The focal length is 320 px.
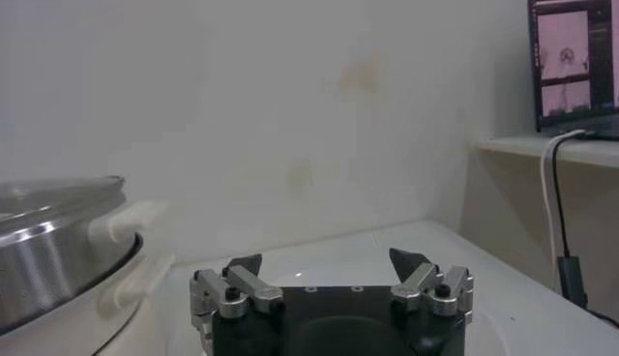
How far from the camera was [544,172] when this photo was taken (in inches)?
19.97

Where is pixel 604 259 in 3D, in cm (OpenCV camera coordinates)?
(74.2, 19.2, 80.1)

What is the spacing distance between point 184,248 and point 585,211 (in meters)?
0.940

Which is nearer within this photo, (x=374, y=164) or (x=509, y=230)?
(x=374, y=164)

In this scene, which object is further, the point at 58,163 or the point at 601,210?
the point at 601,210

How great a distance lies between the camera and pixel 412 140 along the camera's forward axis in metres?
0.679

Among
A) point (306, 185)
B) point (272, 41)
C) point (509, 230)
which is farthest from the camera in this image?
point (509, 230)

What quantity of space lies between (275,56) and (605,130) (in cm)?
59.5

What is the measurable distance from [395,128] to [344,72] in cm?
15.6

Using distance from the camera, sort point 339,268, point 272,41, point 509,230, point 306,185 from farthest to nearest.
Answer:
point 509,230, point 306,185, point 272,41, point 339,268

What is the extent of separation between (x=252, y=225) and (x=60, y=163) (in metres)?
0.373

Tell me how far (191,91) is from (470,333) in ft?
1.870

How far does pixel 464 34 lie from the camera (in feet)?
2.152

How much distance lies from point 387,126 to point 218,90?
13.55 inches

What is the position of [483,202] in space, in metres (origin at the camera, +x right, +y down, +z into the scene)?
(0.398, 0.043, 0.738)

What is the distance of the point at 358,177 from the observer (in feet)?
2.209

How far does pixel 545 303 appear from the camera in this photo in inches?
15.16

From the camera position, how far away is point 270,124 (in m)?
0.623

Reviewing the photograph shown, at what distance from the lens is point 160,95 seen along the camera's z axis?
581mm

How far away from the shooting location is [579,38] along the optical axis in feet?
2.086

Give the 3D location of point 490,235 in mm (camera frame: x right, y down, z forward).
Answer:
(428, 123, 758)

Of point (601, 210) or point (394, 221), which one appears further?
point (601, 210)

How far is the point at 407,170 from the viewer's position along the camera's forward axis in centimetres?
69.0
